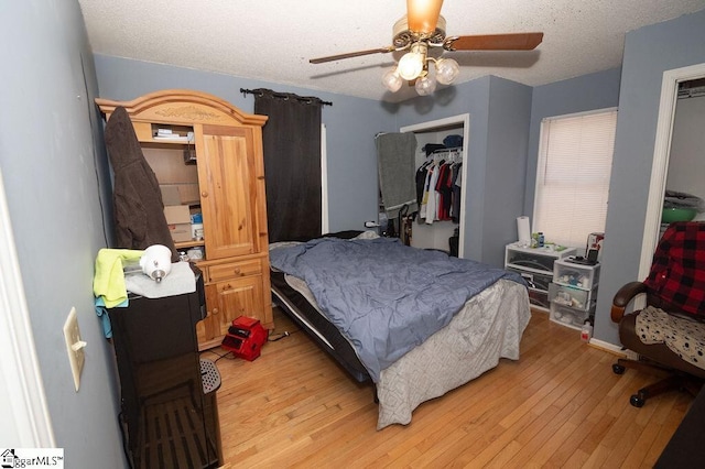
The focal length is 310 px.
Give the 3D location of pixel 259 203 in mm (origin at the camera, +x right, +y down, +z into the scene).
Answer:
(-805, -272, 2678)

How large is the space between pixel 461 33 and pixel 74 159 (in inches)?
95.0

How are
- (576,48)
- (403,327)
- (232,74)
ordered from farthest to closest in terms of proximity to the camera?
(232,74) > (576,48) > (403,327)

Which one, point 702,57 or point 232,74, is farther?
point 232,74

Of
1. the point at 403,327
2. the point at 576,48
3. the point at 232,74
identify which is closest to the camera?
the point at 403,327

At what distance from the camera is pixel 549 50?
2.56 metres

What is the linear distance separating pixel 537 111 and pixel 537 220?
125cm

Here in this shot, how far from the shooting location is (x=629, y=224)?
7.85ft

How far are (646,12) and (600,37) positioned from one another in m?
0.34

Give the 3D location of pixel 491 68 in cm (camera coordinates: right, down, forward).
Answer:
(133, -159, 296)

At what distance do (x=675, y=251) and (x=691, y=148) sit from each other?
1240 mm

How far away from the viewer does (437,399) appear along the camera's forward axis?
79.0 inches

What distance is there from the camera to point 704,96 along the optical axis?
255 cm

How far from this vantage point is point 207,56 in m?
2.61

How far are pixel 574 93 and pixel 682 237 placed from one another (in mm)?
1890

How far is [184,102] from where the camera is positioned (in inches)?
91.0

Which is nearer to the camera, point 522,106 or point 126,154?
point 126,154

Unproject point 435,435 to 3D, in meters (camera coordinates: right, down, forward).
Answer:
(0.46, 1.12, 1.72)

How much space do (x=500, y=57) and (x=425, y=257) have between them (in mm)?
1857

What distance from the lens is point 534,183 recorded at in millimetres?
3625

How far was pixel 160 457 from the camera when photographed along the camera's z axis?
4.47ft

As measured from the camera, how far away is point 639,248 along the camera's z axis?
7.72 ft
